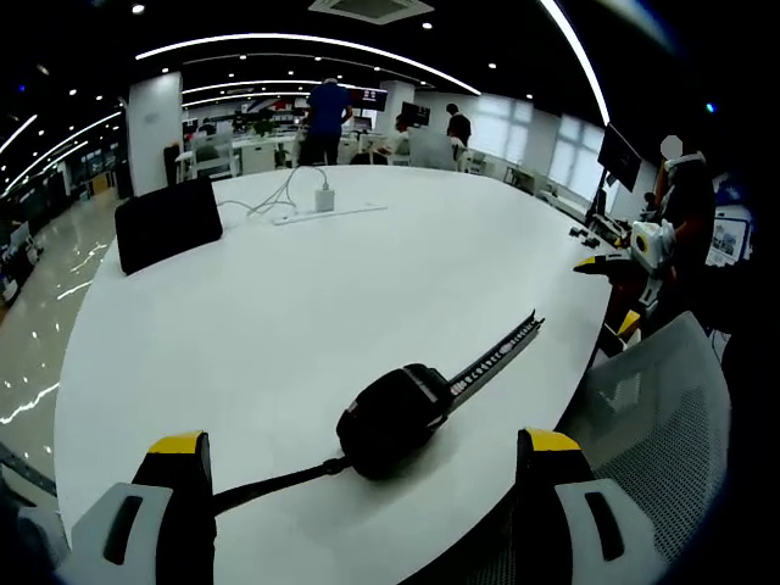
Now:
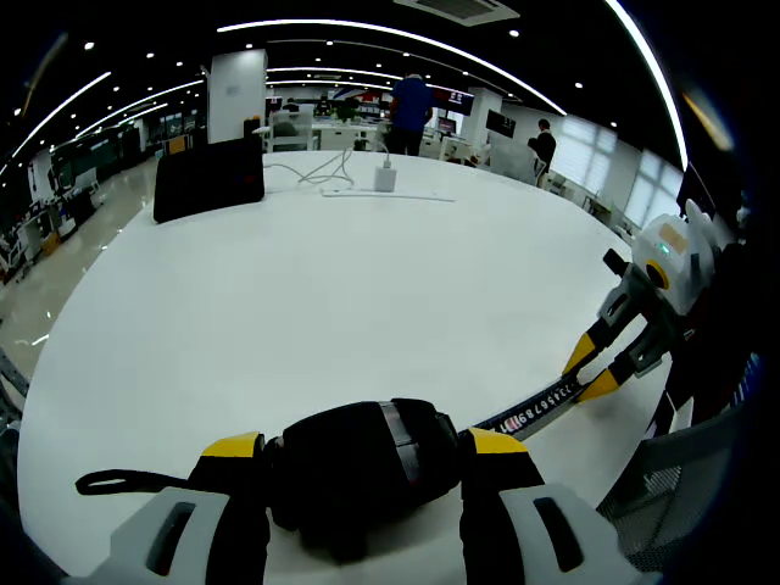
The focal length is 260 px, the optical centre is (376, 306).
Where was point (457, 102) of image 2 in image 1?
[371, 100]
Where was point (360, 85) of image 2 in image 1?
[272, 95]
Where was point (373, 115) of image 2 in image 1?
[287, 122]
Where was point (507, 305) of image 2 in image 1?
[452, 292]
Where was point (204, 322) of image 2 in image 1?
[224, 360]
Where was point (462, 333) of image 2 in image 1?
[425, 321]
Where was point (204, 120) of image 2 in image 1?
[125, 153]
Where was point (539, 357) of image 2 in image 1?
[486, 327]
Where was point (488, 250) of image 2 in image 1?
[427, 249]
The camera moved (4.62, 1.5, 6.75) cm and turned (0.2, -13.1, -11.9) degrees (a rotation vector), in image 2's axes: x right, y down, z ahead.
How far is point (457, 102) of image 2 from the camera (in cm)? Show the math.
Same point in image 1: (371, 100)
Lens distortion: too large to triangulate
Depth by eye ≈ 279.5 cm
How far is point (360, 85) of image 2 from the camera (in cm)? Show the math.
Same point in image 1: (272, 95)
Lens distortion: too large to triangulate
Depth by eye ≈ 463.5 cm
